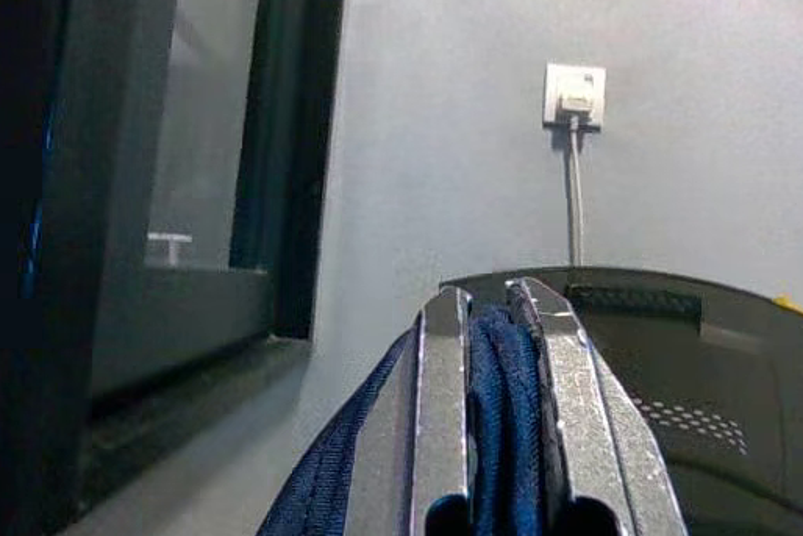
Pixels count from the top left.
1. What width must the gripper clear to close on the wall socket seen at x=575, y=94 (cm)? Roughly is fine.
The real width of the wall socket seen at x=575, y=94 is roughly 9 cm.
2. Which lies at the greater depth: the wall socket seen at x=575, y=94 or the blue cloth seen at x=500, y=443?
Out of the wall socket seen at x=575, y=94 and the blue cloth seen at x=500, y=443, the one further from the camera is the wall socket.
